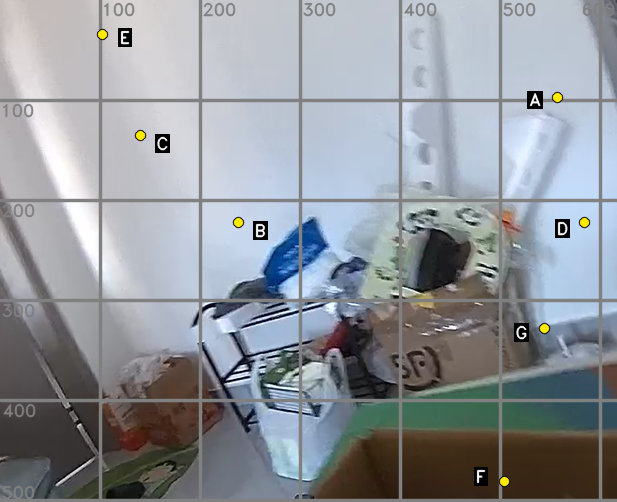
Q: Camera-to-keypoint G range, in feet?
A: Around 6.2 feet.
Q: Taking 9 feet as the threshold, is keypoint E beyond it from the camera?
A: No.
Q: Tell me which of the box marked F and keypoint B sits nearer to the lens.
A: The box marked F.
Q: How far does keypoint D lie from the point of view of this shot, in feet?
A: Around 5.6 feet.
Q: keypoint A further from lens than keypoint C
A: No.
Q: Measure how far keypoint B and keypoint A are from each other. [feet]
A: Around 3.9 feet.
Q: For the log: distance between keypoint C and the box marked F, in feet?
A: Around 7.3 feet.
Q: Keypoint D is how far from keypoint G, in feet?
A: Around 1.3 feet.
